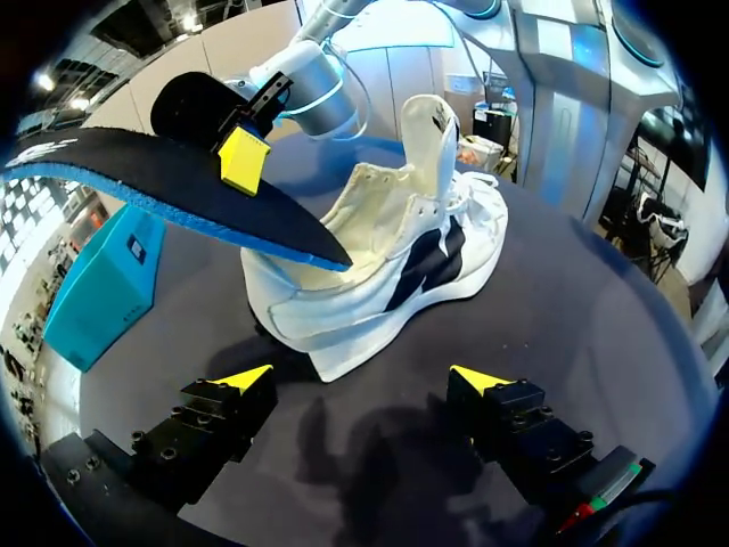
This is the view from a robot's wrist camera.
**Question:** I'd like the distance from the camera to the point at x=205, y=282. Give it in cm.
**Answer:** 30.3 cm.

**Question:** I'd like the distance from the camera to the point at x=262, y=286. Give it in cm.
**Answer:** 13.1 cm.

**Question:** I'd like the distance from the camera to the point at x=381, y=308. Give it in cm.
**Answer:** 16.6 cm.

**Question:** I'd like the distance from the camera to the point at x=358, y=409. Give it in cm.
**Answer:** 17.0 cm.

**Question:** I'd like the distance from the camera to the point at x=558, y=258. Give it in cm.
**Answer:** 23.0 cm.

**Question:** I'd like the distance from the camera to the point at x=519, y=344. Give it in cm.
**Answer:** 17.8 cm.

